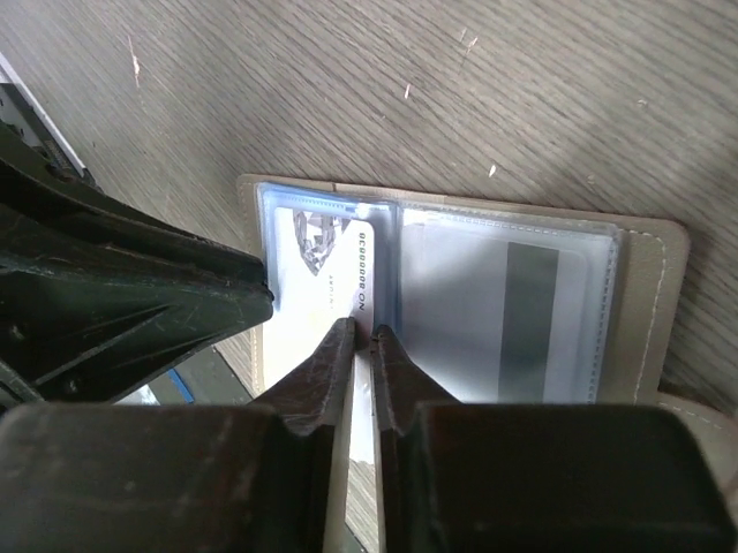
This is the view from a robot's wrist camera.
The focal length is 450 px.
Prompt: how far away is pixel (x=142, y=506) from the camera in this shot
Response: 3.0 centimetres.

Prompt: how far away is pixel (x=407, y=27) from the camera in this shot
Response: 12.3 centimetres.

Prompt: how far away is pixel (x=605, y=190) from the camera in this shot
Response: 10.2 centimetres.

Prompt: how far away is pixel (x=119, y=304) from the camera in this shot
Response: 14.4 centimetres.

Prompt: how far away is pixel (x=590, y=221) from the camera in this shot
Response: 10.5 centimetres.

